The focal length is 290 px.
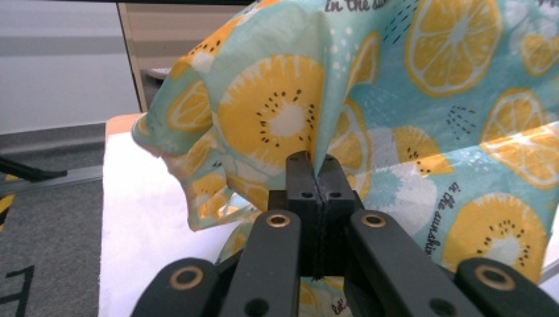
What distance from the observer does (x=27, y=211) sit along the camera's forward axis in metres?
1.05

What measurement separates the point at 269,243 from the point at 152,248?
0.28 m

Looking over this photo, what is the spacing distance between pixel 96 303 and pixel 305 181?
3.276ft

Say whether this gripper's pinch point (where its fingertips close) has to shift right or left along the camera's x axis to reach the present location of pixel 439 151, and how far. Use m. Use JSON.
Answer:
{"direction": "right", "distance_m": 0.068}

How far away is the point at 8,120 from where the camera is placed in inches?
48.61

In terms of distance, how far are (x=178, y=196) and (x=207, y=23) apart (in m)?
1.25

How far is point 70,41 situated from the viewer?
1.17m

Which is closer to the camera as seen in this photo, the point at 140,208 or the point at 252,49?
the point at 252,49

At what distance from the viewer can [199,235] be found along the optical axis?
1.049 ft

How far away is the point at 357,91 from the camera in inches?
4.45

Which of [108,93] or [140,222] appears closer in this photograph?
[140,222]

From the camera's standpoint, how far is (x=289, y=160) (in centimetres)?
10.1

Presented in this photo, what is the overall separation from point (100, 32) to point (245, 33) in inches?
55.59

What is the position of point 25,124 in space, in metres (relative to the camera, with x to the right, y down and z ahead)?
(-1.139, -0.151, 1.272)

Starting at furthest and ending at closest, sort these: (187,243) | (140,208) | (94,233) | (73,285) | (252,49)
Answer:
(94,233) > (73,285) > (140,208) > (187,243) > (252,49)

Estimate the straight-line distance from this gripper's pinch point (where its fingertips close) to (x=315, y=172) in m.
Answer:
0.02

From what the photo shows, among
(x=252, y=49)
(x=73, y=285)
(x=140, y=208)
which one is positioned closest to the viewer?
(x=252, y=49)

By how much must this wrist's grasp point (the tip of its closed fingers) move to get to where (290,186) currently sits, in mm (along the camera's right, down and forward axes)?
(-6, 1, -31)

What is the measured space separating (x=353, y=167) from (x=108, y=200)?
329 mm

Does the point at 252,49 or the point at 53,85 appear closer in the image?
the point at 252,49

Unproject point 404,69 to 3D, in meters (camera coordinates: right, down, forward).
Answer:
(0.047, -0.034, 0.109)

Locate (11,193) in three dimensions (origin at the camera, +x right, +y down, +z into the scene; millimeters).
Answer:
(-1044, 135, 1103)

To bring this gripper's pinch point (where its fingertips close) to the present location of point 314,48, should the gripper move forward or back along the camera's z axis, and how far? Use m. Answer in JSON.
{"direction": "back", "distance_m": 0.021}

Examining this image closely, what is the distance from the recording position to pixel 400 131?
0.418 ft

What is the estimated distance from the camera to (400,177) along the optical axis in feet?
0.42

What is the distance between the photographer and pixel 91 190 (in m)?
1.16

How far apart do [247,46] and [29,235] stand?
1.25 metres
